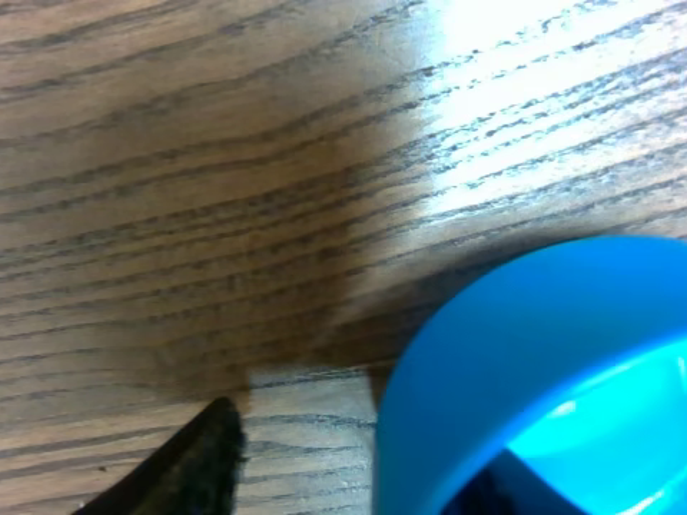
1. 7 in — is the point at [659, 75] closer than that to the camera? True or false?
True
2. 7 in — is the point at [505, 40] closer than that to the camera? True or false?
True
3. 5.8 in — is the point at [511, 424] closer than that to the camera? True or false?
True
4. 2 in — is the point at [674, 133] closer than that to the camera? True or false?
False
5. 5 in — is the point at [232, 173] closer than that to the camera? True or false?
True
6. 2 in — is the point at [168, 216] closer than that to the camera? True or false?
False
